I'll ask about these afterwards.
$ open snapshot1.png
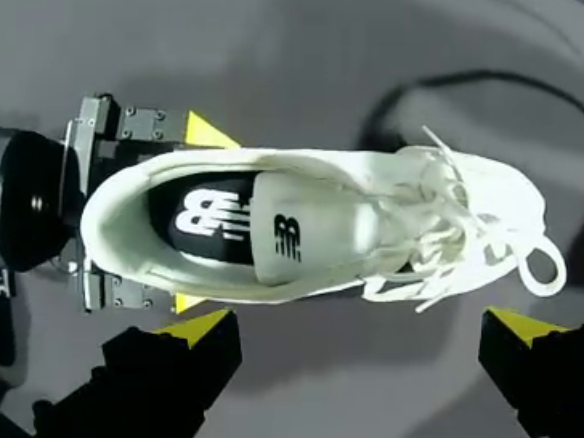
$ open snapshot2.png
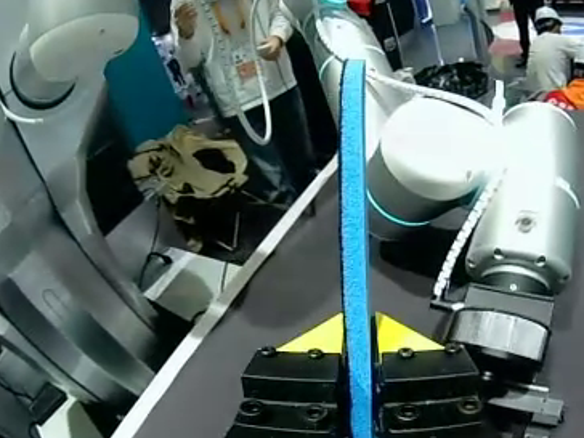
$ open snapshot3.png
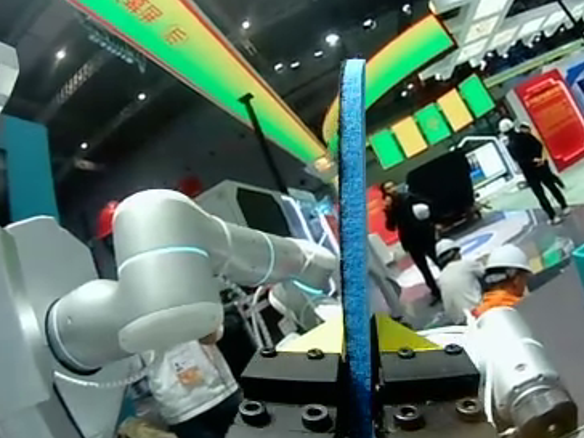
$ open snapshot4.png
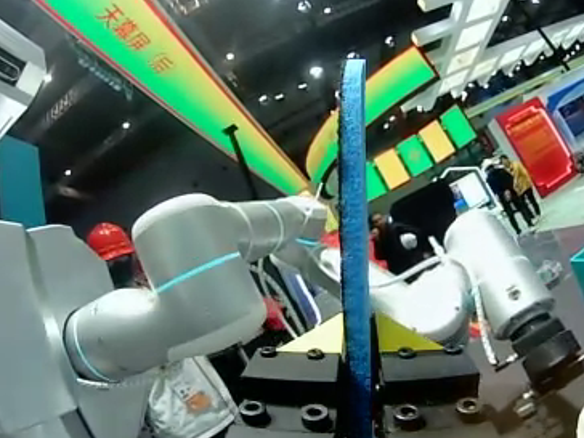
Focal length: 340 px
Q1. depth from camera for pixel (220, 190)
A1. roughly 314.4 inches

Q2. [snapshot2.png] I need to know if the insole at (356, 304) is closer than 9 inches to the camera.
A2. yes

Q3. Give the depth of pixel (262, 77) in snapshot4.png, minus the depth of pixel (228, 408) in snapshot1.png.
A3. 267.1 inches

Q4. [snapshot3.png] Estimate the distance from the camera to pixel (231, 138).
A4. roughly 316.2 inches

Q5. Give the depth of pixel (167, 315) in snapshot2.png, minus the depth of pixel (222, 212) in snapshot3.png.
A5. -176.1 inches

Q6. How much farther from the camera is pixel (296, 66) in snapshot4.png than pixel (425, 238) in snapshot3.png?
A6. 132.0 inches

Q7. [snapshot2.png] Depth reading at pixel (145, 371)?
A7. roughly 25.7 inches

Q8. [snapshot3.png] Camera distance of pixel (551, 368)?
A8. roughly 12.3 inches

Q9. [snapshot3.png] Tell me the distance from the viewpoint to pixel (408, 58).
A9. roughly 271.8 inches

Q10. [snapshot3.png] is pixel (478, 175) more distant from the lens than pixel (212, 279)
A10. yes

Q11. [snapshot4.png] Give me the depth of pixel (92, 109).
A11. roughly 222.9 inches

